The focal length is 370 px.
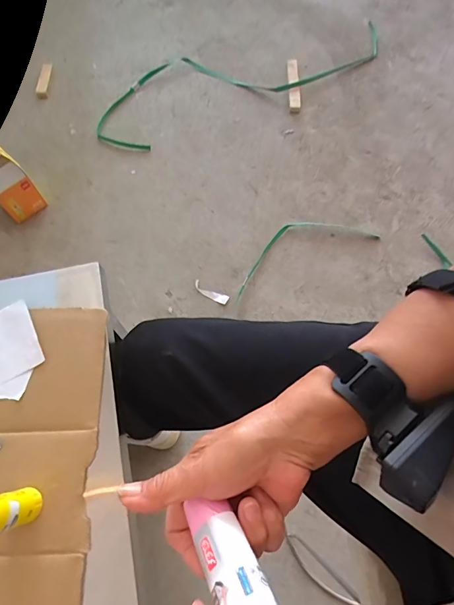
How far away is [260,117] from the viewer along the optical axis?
44.51 inches

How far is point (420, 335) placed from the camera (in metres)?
0.239

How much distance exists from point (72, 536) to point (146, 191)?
2.886ft

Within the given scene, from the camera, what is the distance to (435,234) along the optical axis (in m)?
0.938

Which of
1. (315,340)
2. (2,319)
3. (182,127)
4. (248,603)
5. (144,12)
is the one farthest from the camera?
(144,12)

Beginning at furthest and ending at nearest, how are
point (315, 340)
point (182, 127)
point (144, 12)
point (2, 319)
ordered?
point (144, 12) → point (182, 127) → point (2, 319) → point (315, 340)

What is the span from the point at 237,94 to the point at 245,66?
0.155 metres

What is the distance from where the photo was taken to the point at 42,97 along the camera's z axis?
120.0cm

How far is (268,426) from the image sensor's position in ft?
0.767

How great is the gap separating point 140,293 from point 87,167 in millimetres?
444

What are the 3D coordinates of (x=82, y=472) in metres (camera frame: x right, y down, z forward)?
(-0.138, 0.162, 0.357)

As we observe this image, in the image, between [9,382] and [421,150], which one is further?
[421,150]

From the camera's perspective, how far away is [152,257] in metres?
0.961

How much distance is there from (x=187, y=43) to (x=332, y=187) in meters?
0.799

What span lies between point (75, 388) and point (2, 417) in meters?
0.073

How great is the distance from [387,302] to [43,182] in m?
0.971

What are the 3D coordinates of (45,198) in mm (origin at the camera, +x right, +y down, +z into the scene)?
(-500, -289, 1031)

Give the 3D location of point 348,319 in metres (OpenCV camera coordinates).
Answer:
(0.288, 0.040, 0.888)

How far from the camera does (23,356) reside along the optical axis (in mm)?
391

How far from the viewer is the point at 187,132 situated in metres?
1.139

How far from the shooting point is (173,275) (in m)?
0.937

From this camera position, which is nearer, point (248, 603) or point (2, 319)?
point (248, 603)

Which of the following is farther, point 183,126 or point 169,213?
point 183,126
